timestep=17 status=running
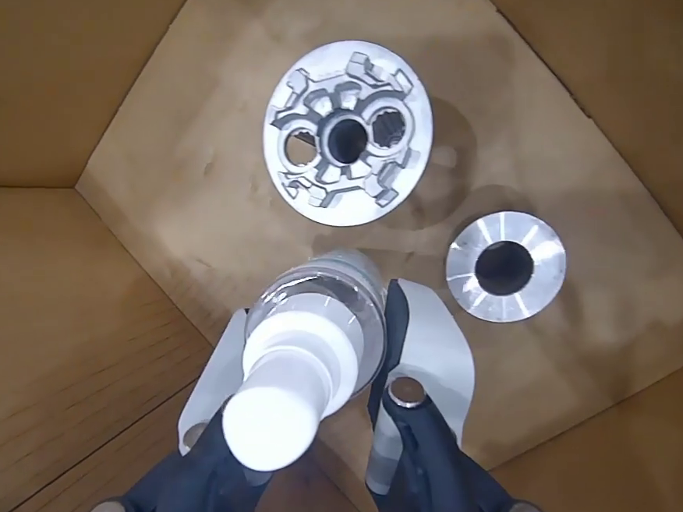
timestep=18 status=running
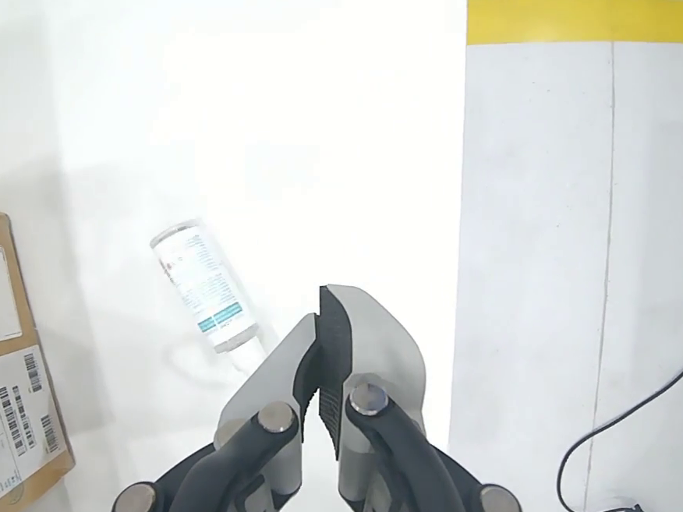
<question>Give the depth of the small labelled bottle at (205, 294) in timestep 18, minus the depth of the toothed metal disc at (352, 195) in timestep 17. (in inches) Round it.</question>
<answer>7 inches.</answer>
